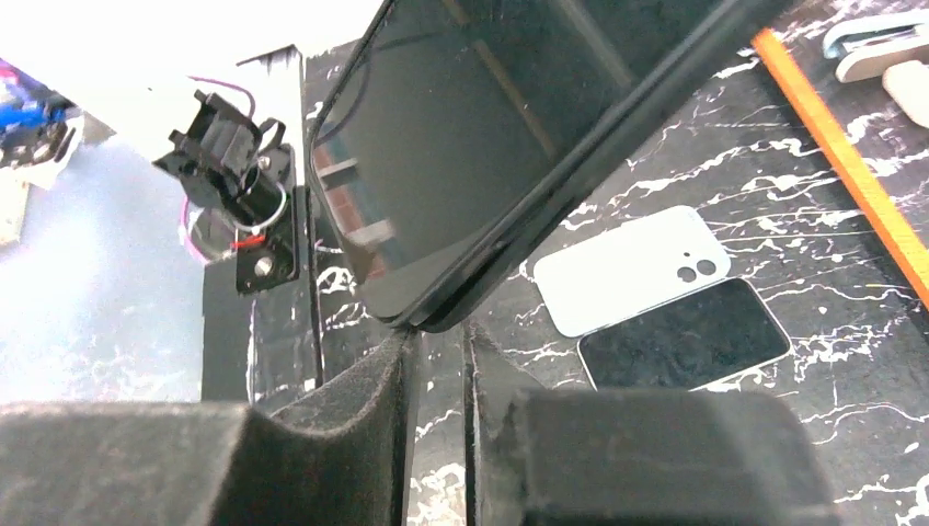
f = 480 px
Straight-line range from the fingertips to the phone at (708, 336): 0.297 metres.
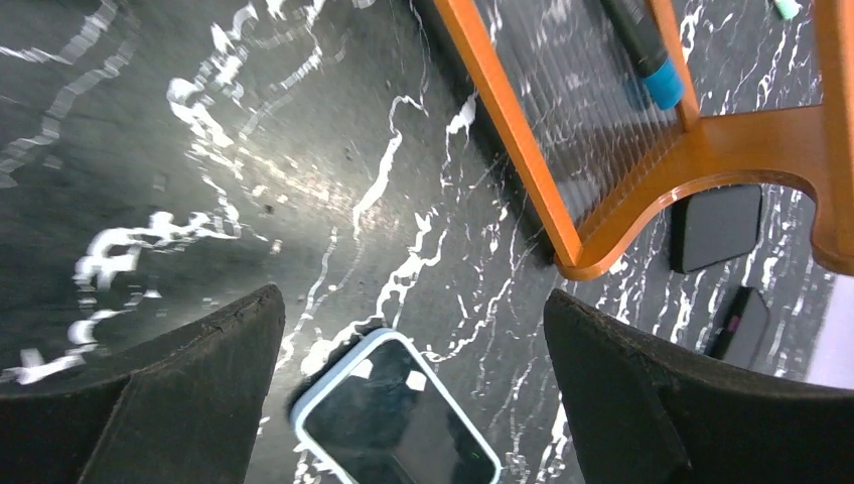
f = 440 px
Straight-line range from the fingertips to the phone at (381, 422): 0.128 metres.
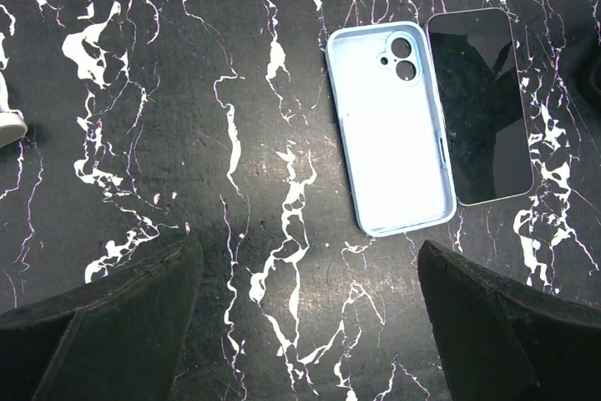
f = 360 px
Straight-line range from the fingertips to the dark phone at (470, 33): 0.235 metres.
